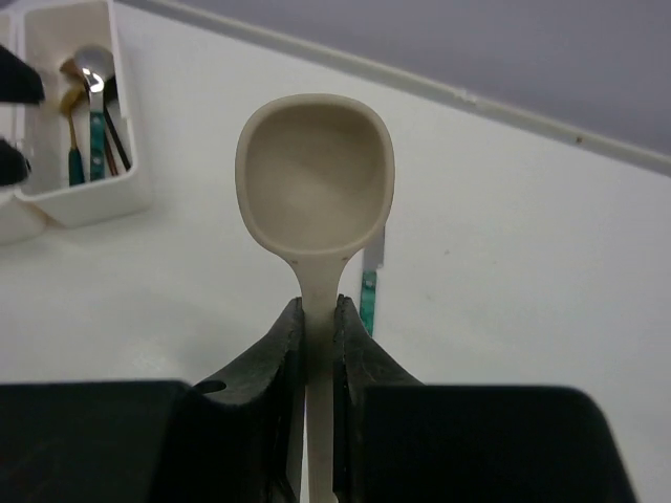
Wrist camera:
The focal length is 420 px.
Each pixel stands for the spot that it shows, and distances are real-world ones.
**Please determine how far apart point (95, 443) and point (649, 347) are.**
approximately 16.9 in

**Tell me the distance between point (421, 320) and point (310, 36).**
approximately 15.9 in

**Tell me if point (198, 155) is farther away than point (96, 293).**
yep

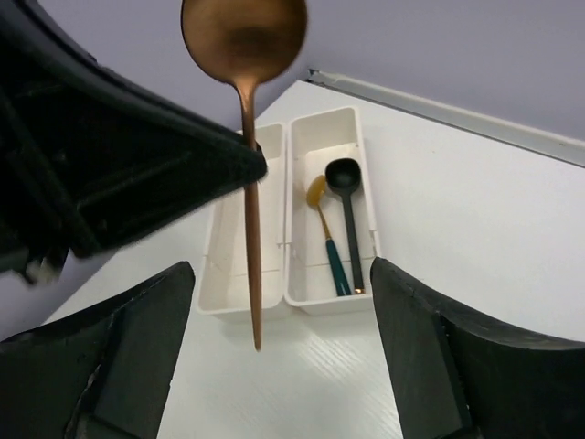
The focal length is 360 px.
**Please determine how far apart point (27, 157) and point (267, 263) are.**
approximately 13.4 in

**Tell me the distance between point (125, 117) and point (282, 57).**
approximately 2.7 in

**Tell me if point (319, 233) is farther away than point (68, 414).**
yep

